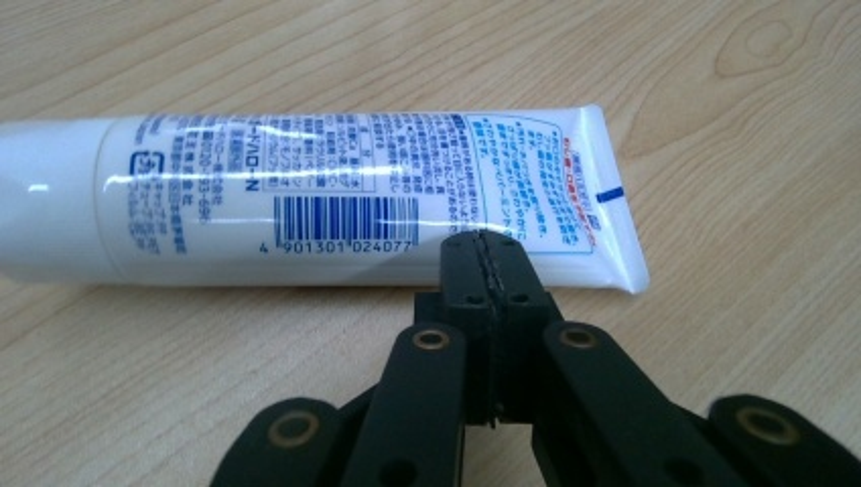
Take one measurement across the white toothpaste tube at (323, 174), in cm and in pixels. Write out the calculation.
Real size ≈ 4.4 cm
Edges: (323, 114), (323, 285)
Size in the image = 285 - 114 = 171 px
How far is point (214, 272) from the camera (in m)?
0.11
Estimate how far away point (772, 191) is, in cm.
14.4
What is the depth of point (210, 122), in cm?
10.6
